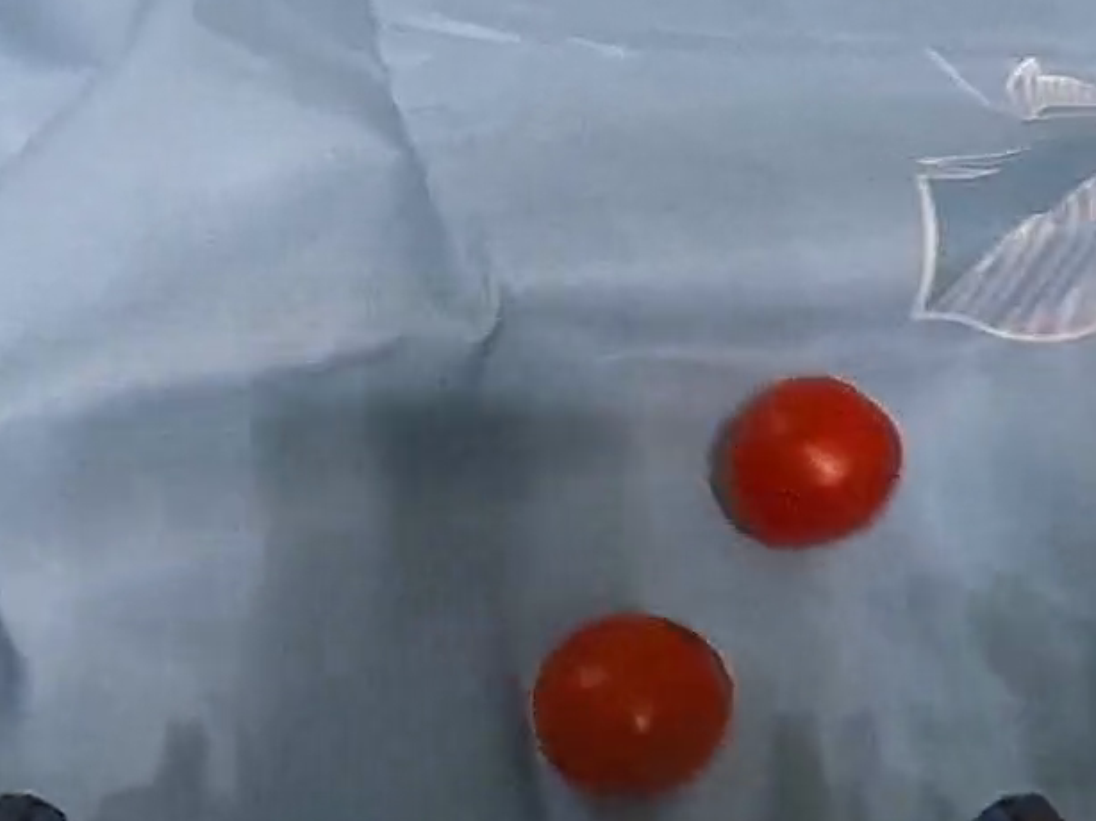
Want the light blue flowered cloth at (84, 222) closer to the image centre? Push it from which side, left or right? Answer: Left
Suppose a fan blew on the light blue flowered cloth at (84, 222) from the side that faces away from the centre of the picture. Which way would it get pushed, right or left? Answer: Right
